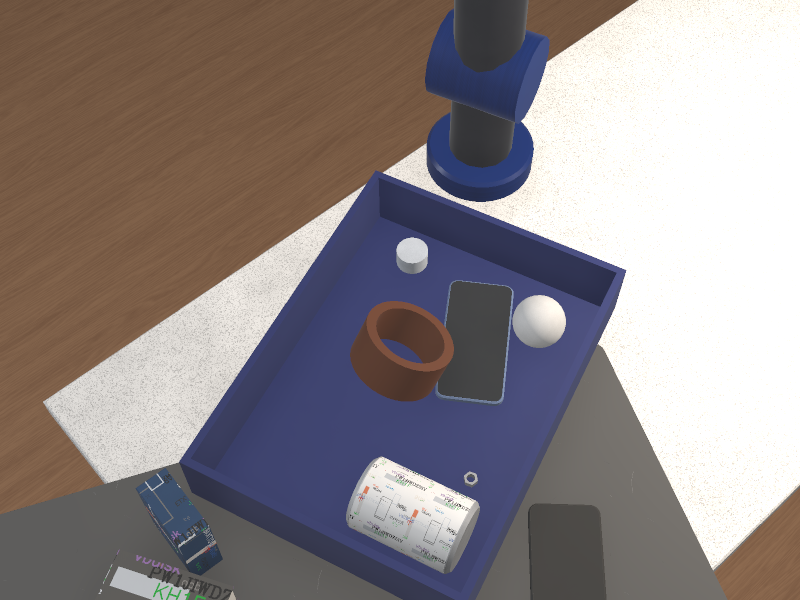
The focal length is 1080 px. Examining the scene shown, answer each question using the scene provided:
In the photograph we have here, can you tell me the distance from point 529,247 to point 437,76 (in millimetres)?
210

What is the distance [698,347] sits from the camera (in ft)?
3.860

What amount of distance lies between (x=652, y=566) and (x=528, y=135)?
1.732ft

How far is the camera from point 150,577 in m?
1.004

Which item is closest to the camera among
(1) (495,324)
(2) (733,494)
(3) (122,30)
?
(2) (733,494)

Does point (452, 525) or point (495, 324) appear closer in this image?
point (452, 525)

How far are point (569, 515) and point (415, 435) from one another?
176mm

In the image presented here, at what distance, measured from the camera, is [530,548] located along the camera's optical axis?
104.6 centimetres

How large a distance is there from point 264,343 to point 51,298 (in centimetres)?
139.5

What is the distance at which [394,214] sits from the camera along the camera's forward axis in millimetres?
1252

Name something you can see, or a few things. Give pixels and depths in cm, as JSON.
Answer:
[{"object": "box", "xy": [180, 522], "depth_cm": 97.4}]

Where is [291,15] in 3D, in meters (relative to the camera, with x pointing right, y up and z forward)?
(-0.283, 0.742, 2.816)

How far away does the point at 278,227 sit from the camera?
8.020ft

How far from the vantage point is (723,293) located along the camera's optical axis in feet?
3.985

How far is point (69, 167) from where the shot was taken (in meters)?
2.541

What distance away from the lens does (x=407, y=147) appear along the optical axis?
2572mm

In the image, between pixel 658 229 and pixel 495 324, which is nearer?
pixel 495 324

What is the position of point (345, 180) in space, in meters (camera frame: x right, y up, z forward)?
(-0.127, 0.279, 2.518)
